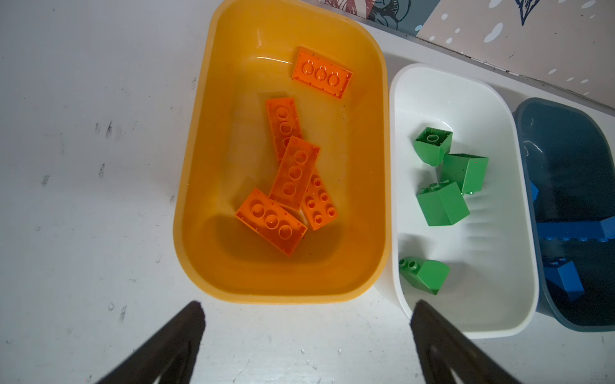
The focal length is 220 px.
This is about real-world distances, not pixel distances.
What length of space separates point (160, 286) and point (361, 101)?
25.8cm

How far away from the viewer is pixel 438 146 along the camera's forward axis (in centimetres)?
25.2

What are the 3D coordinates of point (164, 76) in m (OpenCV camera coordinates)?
(-0.147, -0.107, 0.223)

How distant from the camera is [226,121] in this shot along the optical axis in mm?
223

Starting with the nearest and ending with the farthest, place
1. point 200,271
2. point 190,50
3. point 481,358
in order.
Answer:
point 481,358 < point 200,271 < point 190,50

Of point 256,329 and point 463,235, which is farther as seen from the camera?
point 463,235

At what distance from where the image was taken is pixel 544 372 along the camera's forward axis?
27.2 centimetres

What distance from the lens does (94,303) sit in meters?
0.18

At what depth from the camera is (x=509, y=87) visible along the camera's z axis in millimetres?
359

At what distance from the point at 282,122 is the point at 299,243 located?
12.0 cm

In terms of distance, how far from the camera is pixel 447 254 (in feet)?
0.87

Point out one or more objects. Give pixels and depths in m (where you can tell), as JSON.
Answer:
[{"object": "white tub", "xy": [396, 166]}, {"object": "yellow-orange tub", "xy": [186, 199], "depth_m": 0.148}]

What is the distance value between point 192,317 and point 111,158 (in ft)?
0.62

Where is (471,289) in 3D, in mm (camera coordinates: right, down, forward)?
(191, 111, 249)

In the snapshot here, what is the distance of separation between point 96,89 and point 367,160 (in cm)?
26.9

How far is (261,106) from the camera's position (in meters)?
0.24

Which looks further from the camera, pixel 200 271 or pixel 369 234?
pixel 369 234

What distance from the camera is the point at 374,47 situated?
0.21 metres
